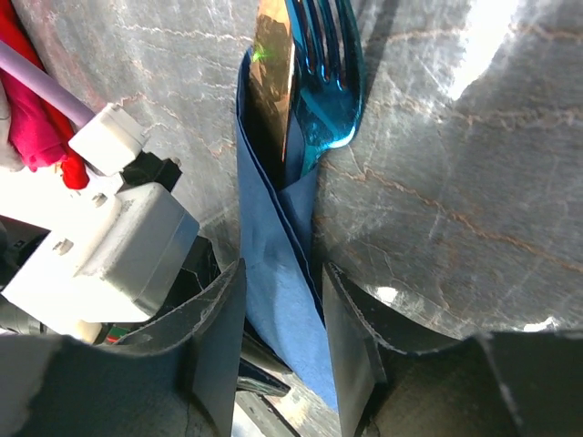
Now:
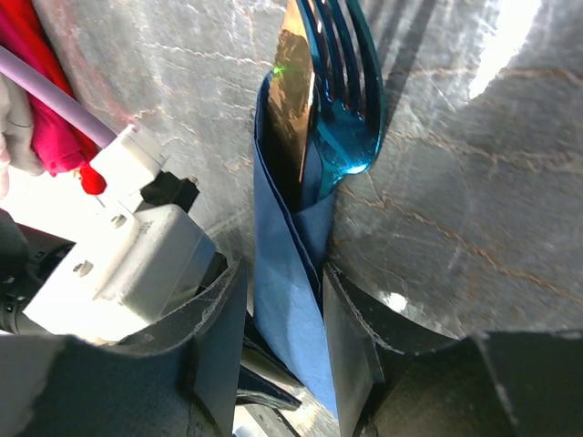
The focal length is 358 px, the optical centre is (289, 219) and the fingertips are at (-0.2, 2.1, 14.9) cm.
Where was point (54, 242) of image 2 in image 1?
[34, 231]
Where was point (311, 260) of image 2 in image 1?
[298, 238]
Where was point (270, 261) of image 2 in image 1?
[255, 242]
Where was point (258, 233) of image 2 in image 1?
[243, 215]
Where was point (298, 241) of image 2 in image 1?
[284, 218]
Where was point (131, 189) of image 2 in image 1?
[112, 171]
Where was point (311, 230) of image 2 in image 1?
[296, 207]
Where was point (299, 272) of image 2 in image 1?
[285, 250]
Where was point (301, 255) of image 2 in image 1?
[287, 232]
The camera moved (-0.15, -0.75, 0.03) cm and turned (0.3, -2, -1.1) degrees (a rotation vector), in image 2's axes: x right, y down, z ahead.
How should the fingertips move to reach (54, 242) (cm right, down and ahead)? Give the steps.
Same point in image 1: (34, 231)
Lens distortion: small
With the camera's turn undone = (34, 231) rotated by (-0.3, 2, 1.1) degrees = (52, 228)
Parallax in y = 228 - 242 = -14 px
Pixels from centre = 228 - 219 = 9 px
Depth = (focal length · move down - pixels from centre · move ahead) / parallax = (358 · (-0.75) - 9 · 0.03) / (-14) = (-268.5 - 0.27) / (-14) = -268.77 / (-14) = 19.2 cm
Right of the camera ≈ -12.9 cm
Down from the camera ≈ 1.3 cm
From the fingertips = (right, down, depth) - fingertips = (-12.9, 1.3, 19.2) - (-0.2, 2.1, 14.9) = (-12.7, -0.8, 4.3) cm
Between the fingers? no
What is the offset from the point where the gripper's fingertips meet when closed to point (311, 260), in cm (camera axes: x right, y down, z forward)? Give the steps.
Same point in image 1: (298, 238)
Lens distortion: small
With the camera's turn undone = (298, 238) rotated by (-0.3, 2, 1.1) degrees = (310, 240)
Parallax in y = 240 - 260 = -20 px
Pixels from centre = 240 - 219 = 21 px
Depth = (focal length · move down - pixels from centre · move ahead) / parallax = (358 · (-0.75) - 21 · 0.03) / (-20) = (-268.5 - 0.63) / (-20) = -269.13 / (-20) = 13.5 cm
Right of the camera = (x - centre x) · depth / focal length = (311 - 289) · 13.5 / 358 = 0.8 cm
Down from the camera = (y - centre y) · depth / focal length = (260 - 219) · 13.5 / 358 = 1.5 cm
From the fingertips = (right, down, depth) - fingertips = (0.8, 1.5, 13.5) - (-0.2, 2.1, 14.9) = (1.0, -0.6, -1.4) cm
Between the fingers? maybe
